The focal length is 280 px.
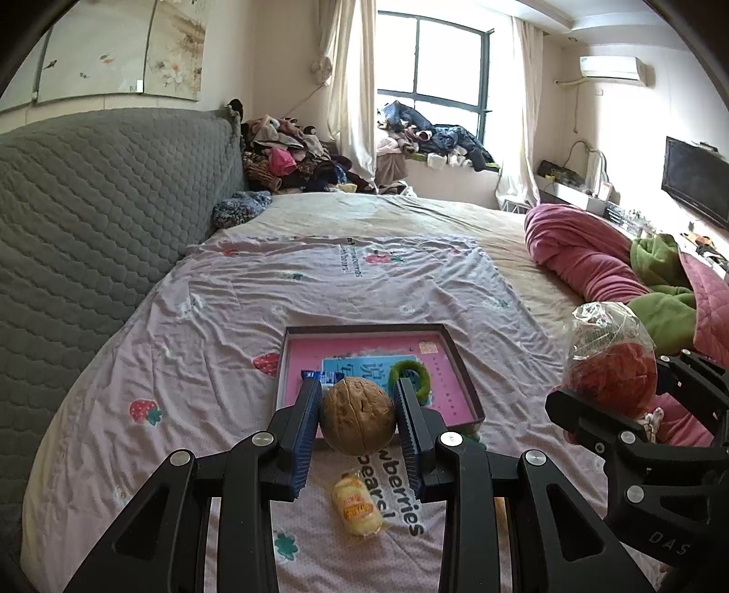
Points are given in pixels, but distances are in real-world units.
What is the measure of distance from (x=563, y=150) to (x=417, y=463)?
3.73 metres

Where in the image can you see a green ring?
(419, 369)

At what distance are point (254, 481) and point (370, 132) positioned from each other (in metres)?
2.65

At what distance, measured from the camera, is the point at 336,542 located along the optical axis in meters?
0.24

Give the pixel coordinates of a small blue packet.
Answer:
(319, 377)

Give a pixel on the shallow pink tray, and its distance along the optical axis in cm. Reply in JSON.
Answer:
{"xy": [459, 364], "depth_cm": 46.5}

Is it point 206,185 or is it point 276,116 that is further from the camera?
point 276,116

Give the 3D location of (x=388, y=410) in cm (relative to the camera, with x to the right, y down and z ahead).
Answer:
(1.1, 3.9, 10.8)

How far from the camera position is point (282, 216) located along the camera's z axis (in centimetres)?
117.2

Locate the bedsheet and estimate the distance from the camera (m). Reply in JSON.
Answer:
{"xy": [205, 319], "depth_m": 0.546}

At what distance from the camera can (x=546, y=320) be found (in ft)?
2.04

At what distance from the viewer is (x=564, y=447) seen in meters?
0.32

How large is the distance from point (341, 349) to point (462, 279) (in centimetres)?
40.7

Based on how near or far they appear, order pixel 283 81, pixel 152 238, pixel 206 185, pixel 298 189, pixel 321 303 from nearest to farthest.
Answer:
pixel 321 303 < pixel 152 238 < pixel 206 185 < pixel 298 189 < pixel 283 81

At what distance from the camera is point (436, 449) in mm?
78

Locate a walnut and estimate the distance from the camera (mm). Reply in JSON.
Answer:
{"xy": [357, 422], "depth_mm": 102}

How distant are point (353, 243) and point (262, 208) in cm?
64.2

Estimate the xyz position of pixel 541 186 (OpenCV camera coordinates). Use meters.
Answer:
(1.927, -1.345, 2.324)

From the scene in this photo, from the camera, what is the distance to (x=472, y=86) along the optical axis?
2.44 metres

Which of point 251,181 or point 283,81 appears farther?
point 283,81

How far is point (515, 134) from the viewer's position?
2.08 m

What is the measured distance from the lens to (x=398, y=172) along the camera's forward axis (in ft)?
8.14
